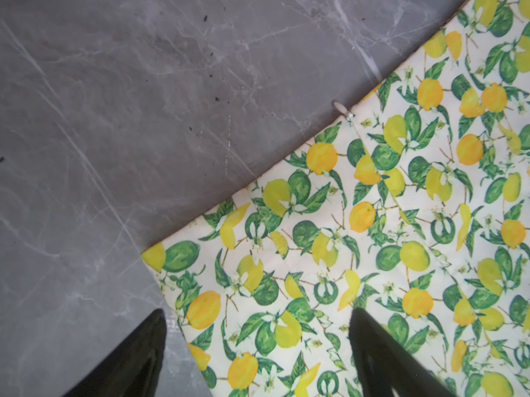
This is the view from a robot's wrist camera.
Q1. What's the spacing between the jaw tips and the cloth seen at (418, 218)? In millimeters, please. Answer in JSON.
A1. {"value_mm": 154}

